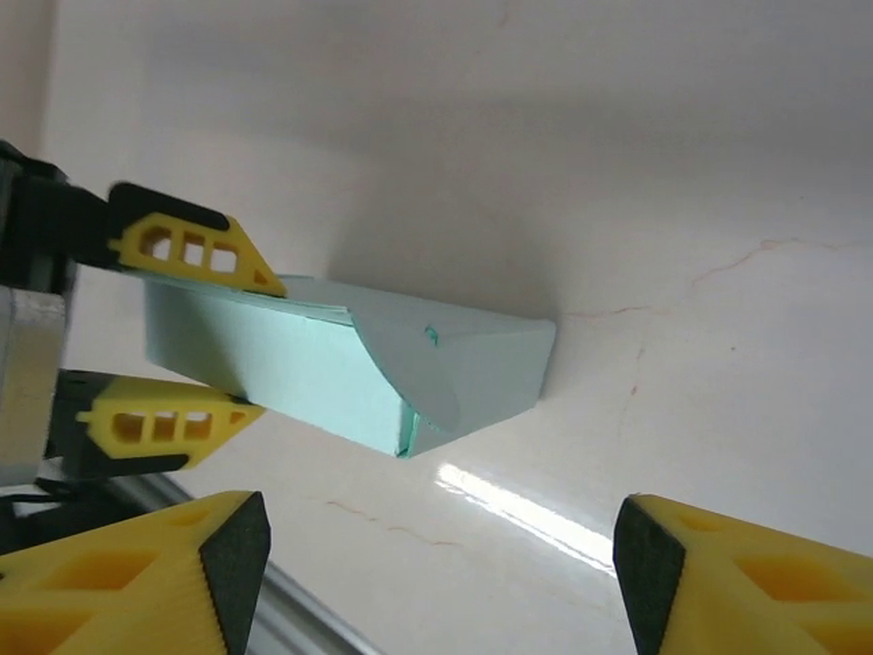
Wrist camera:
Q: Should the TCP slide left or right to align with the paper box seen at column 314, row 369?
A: left
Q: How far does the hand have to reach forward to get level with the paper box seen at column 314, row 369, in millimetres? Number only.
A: 87
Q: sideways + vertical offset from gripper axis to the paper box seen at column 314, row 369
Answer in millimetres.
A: 43 to the left, 22 down
